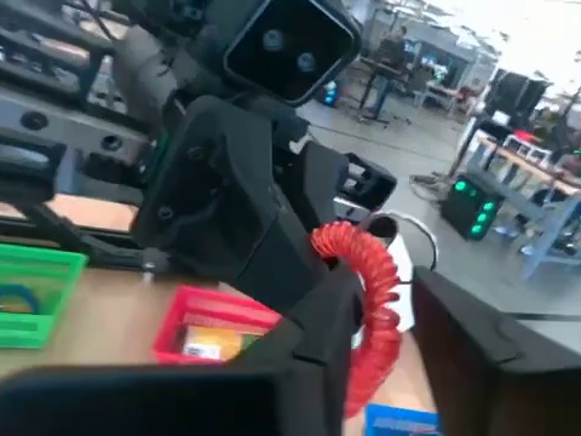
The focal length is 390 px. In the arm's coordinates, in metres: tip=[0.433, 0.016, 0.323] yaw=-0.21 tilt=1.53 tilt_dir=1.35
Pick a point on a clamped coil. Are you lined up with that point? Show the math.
Clamped coil: pixel (369, 302)
Where the gripper would land if it went straight down: (387, 281)
Error right in the image ≈ -0.003 m
Error up in the image ≈ -0.004 m
Image right, in the arm's axes = (cos(yaw), sin(yaw)) = (cos(-0.21), sin(-0.21)) = (0.978, -0.208)
Image up, in the arm's axes = (-sin(yaw), cos(yaw)) = (0.208, 0.978)
Move = error right * image right + error up * image up = -0.003 * (0.978, -0.208) + (-0.004) * (0.208, 0.978) = (-0.004, -0.003) m
Target = tip + move = (0.433, 0.016) + (-0.004, -0.003) = (0.429, 0.013) m
Length of the move = sqrt((-0.004)^2 + (-0.003)^2) = 0.005 m
Lined up (within 0.02 m)? 0.005 < 0.02, so yes
